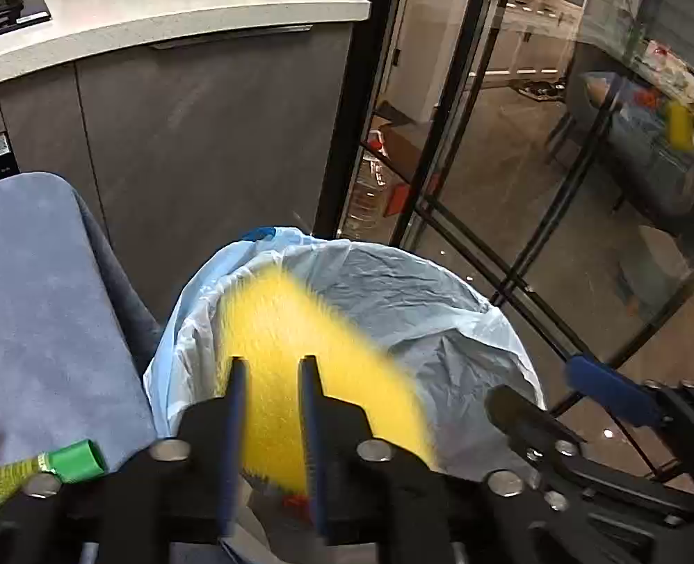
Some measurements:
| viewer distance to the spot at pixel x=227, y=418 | 9.0 centimeters. |
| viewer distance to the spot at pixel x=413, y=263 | 32.0 centimeters. |
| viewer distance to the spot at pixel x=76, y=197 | 32.0 centimeters. |
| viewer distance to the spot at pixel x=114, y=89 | 50.6 centimeters. |
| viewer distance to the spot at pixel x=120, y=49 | 46.8 centimeters. |
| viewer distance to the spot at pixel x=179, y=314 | 24.1 centimeters. |
